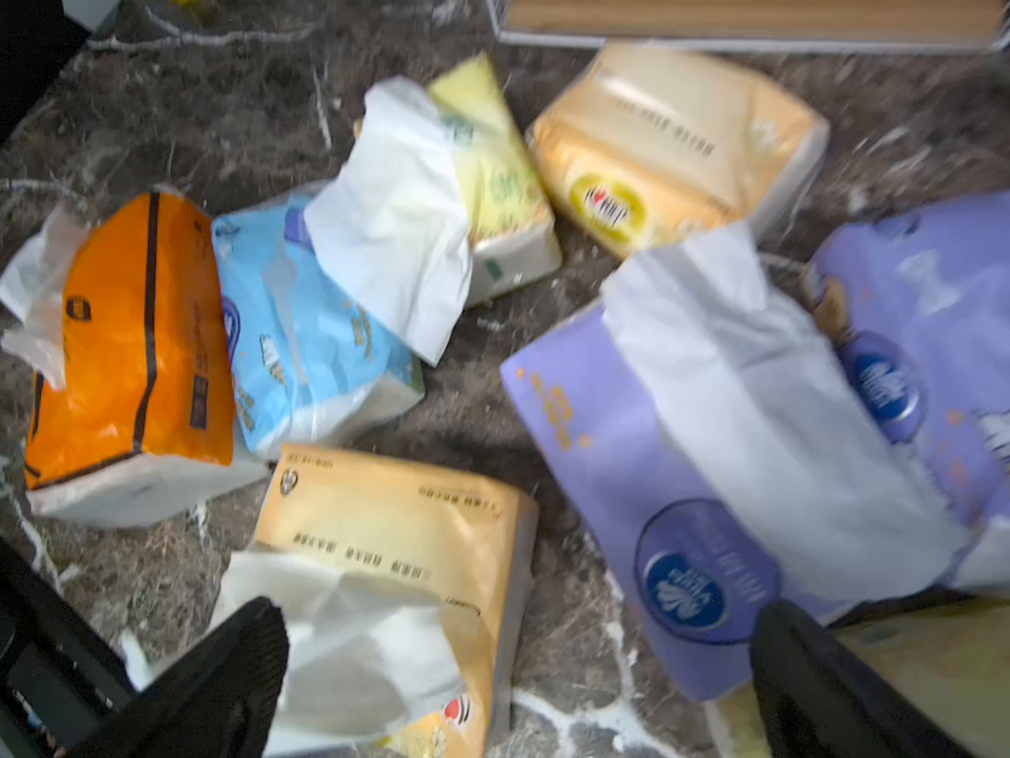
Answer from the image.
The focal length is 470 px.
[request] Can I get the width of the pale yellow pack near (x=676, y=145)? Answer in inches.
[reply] I'd estimate 5.0 inches.
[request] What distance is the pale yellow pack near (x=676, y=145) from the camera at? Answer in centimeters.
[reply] 22.6 centimeters from the camera.
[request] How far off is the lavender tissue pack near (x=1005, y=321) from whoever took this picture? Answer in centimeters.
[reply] 16.9 centimeters, roughly.
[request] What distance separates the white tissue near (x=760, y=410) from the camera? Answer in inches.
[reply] 6.0 inches or so.
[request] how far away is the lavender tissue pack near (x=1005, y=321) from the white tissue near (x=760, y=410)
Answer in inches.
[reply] The distance is about 4.0 inches.
